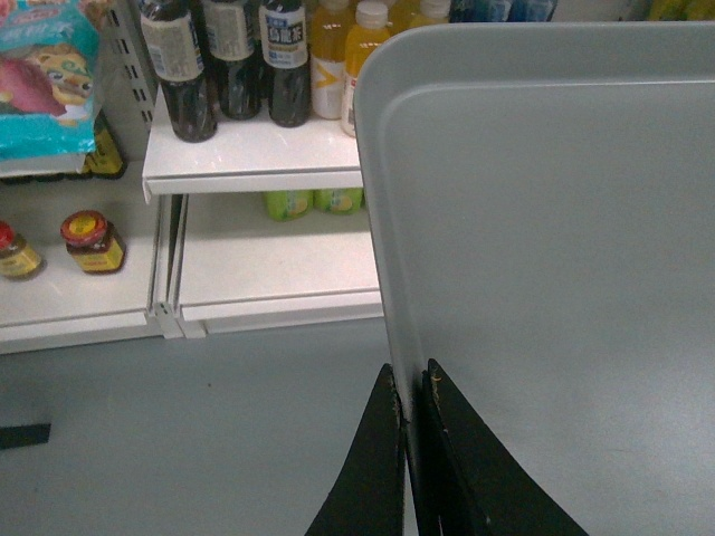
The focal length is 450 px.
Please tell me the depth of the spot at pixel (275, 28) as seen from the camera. roughly 583 millimeters
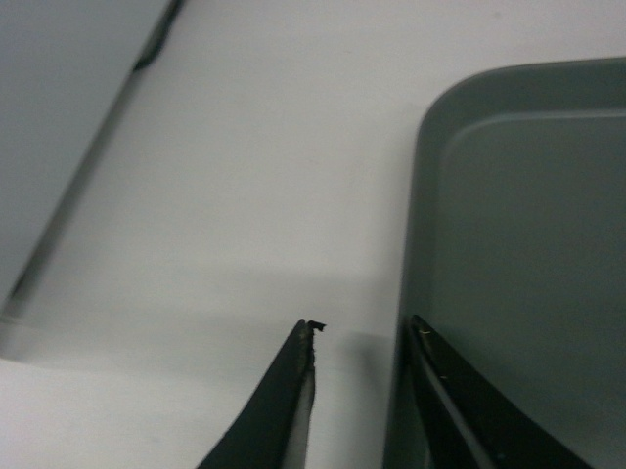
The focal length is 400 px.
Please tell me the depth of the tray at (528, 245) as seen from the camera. roughly 116 millimeters
